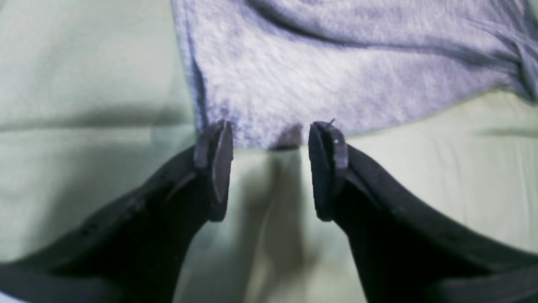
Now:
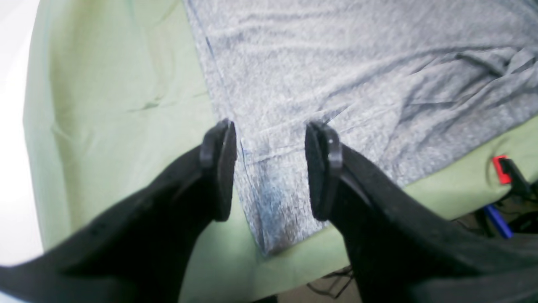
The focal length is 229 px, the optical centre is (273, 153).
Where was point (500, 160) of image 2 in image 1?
out of view
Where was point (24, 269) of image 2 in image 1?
on the gripper
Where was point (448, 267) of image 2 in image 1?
on the gripper
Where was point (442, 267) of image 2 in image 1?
on the gripper
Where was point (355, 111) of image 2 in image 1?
hidden
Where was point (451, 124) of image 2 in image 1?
hidden
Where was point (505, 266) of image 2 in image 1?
on the gripper
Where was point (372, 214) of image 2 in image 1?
on the gripper
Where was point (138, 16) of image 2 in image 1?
out of view
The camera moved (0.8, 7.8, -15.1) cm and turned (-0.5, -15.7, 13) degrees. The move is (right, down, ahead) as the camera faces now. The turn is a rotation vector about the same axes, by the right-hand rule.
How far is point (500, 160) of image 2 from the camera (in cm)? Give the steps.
Same point in image 1: out of view, so can't triangulate
Depth by eye ≈ 27.5 cm
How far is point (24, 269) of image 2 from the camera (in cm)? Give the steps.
Same point in image 1: it moves with the camera, so can't triangulate
Depth by eye ≈ 4.6 cm
